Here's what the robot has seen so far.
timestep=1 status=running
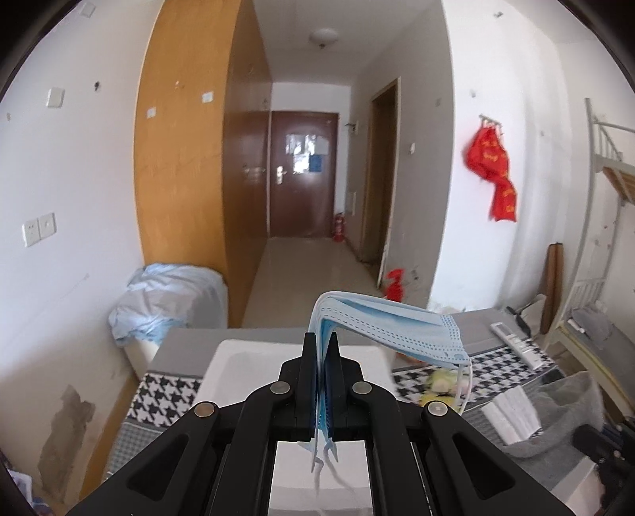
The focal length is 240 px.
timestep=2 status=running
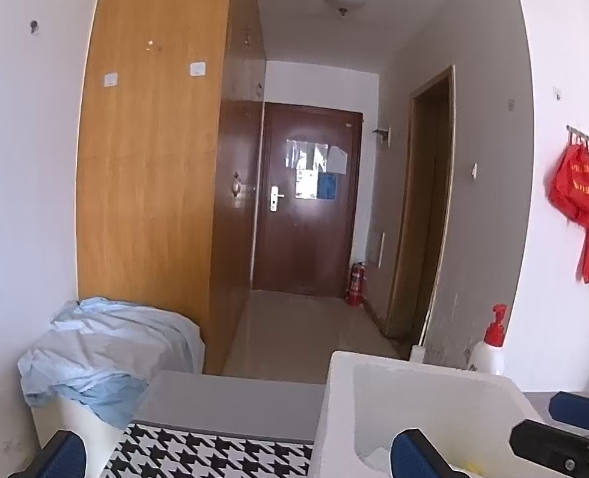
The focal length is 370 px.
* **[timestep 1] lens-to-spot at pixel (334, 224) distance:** 3.8 m
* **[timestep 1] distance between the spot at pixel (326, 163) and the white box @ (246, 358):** 3.7 m
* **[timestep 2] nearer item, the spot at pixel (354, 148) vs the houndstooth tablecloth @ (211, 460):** The houndstooth tablecloth @ (211, 460)
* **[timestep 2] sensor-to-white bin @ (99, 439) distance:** 0.9 m
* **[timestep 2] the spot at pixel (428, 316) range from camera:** 2.2 m
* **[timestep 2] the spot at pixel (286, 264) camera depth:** 4.0 m
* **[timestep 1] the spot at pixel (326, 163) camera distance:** 3.5 m
